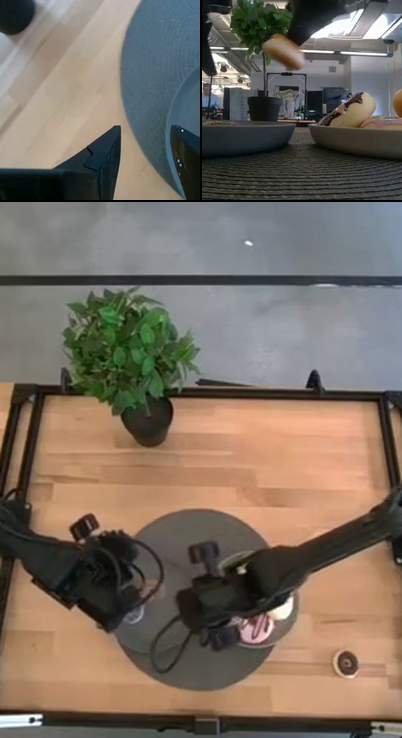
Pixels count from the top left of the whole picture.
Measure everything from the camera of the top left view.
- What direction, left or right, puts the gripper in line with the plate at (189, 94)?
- right
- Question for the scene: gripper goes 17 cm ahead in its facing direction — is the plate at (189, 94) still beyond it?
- no
